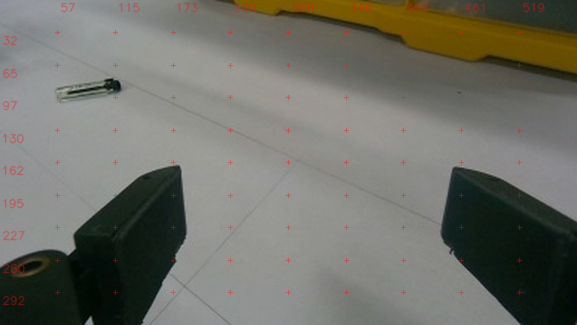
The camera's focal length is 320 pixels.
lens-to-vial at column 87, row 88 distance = 26.5 cm
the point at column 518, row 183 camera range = 17.2 cm
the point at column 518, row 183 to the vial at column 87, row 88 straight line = 31.2 cm
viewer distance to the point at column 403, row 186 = 17.9 cm
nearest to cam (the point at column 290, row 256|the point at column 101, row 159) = the point at column 290, row 256
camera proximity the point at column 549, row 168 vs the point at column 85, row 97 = the point at column 549, row 168
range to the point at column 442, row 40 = 24.5 cm
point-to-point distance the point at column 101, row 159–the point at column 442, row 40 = 25.9 cm
